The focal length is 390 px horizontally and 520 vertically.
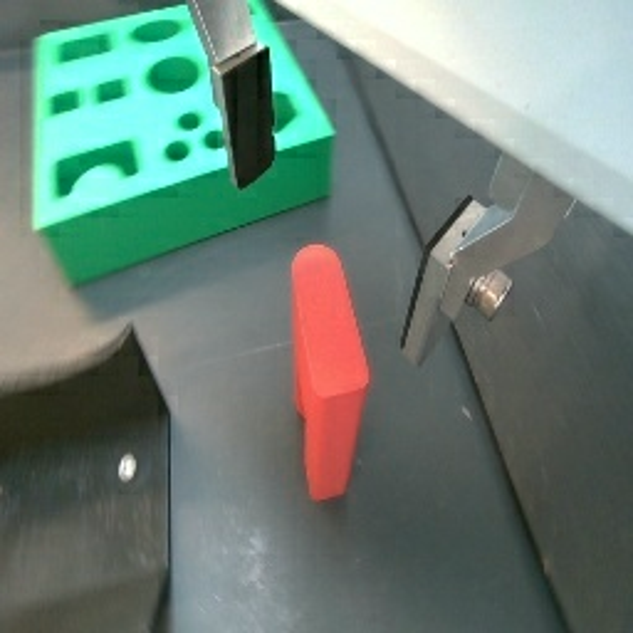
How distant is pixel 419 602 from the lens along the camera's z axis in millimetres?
211

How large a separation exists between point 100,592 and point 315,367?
15.2 centimetres

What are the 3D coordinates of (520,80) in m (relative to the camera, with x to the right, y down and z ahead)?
(0.038, -0.031, 0.068)

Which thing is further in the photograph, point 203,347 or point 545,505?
point 203,347

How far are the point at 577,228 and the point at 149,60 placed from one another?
0.376 meters

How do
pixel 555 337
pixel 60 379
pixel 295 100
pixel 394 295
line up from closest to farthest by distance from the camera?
pixel 60 379 → pixel 555 337 → pixel 394 295 → pixel 295 100

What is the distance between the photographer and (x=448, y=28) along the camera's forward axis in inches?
2.88

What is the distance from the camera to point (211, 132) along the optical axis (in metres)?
0.320

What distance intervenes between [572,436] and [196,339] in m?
0.245

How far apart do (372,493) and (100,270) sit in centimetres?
24.4

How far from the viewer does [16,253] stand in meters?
0.322

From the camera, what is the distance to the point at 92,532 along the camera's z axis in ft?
0.712

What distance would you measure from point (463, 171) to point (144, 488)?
0.287 metres

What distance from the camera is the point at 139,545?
0.215 metres

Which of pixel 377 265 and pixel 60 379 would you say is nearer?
pixel 60 379

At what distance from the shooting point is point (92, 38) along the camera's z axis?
394mm

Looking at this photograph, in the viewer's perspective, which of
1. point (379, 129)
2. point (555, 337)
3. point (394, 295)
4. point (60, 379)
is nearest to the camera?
point (60, 379)

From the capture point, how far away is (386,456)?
248 millimetres

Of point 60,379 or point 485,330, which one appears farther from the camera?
point 485,330

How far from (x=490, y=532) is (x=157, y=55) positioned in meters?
0.413

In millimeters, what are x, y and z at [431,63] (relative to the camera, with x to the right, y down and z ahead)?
(25, -38, 77)

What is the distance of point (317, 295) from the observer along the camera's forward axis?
0.579ft

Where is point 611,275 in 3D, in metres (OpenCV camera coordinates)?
(0.172, -0.017, 0.218)
